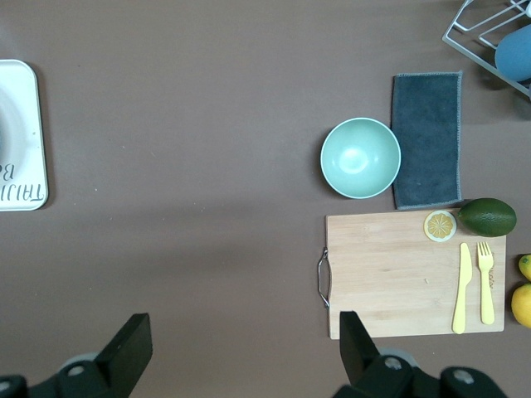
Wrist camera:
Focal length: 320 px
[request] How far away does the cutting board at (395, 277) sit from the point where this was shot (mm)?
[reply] 590 mm
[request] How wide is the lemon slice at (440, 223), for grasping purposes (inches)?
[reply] 2.3 in
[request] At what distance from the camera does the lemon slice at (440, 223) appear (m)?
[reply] 0.577 m
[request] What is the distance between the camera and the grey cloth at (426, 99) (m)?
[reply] 0.567 m
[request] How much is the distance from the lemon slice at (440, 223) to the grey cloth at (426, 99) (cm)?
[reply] 22.4 cm
